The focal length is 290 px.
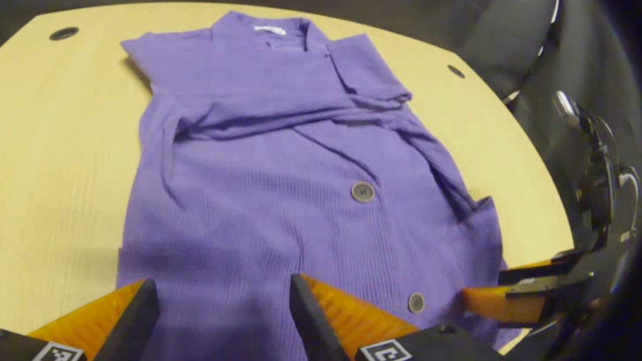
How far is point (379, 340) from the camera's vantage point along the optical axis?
0.295 ft

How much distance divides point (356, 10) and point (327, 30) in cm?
13.6

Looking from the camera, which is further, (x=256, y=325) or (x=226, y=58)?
(x=226, y=58)

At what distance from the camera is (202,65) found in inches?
11.77

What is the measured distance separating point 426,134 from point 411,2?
1.617ft

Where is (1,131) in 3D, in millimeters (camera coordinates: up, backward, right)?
(60, -156, -342)

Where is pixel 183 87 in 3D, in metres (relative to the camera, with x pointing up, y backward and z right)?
(0.115, -0.260, -0.141)

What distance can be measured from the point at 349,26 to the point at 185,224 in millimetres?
623

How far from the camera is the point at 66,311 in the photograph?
11.6 cm

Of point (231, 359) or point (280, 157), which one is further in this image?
point (280, 157)

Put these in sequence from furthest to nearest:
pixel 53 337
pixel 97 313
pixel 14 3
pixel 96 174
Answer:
pixel 14 3 > pixel 96 174 > pixel 97 313 > pixel 53 337

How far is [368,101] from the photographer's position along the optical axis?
33.0 cm

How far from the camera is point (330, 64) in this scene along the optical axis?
37.5cm

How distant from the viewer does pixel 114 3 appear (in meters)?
0.39

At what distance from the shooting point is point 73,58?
258 mm

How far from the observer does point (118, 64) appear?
279mm

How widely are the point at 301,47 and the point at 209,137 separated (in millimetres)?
263

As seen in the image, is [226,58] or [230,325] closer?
[230,325]

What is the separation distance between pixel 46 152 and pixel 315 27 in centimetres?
46.0

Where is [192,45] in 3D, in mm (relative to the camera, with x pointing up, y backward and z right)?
(214, -320, -163)

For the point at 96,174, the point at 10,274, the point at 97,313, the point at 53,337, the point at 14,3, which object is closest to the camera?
the point at 53,337

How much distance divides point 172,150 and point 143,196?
57 mm

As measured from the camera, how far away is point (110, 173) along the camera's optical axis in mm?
194
